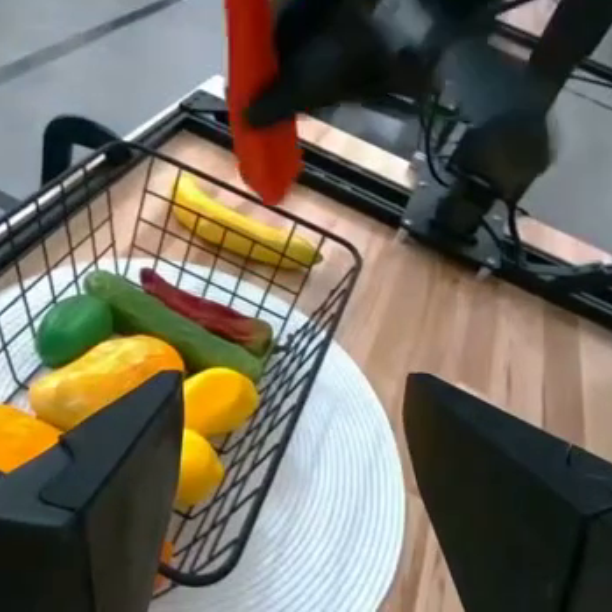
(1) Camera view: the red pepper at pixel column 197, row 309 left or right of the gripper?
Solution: To center on the red pepper at pixel column 197, row 309, the arm must translate left.
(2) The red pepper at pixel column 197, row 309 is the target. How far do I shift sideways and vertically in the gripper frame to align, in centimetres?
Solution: To line the gripper up with the red pepper at pixel column 197, row 309 in its own frame, it should move 5.8 centimetres to the left and 11.5 centimetres down.
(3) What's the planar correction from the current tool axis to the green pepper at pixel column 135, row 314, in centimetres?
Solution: The in-plane displacement from the gripper axis to the green pepper at pixel column 135, row 314 amounts to 10.2 centimetres to the left and 10.4 centimetres down.
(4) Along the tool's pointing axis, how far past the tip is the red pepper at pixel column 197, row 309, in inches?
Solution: Moving straight along its axis, the tool tip reaches the level of the red pepper at pixel column 197, row 309 after 13.9 inches.
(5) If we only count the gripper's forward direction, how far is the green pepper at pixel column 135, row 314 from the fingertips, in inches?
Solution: Ignoring sideways offset, the green pepper at pixel column 135, row 314 is ahead of the fingertips along the gripper's pointing direction by 12.4 inches.
